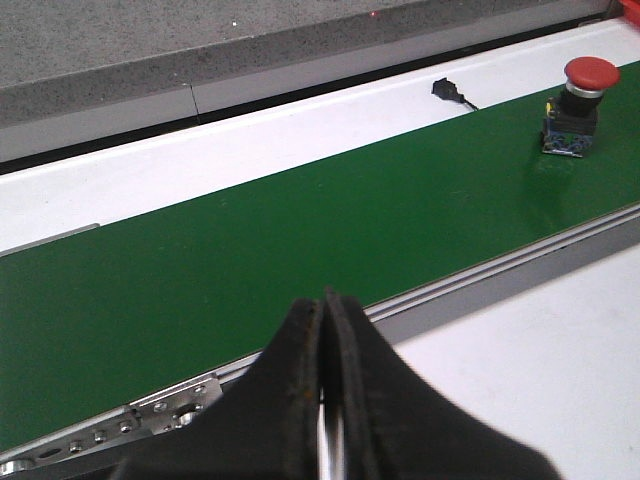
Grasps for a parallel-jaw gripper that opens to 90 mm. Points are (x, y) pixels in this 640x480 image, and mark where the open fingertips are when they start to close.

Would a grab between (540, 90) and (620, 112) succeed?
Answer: Yes

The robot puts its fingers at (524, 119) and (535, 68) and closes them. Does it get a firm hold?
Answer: No

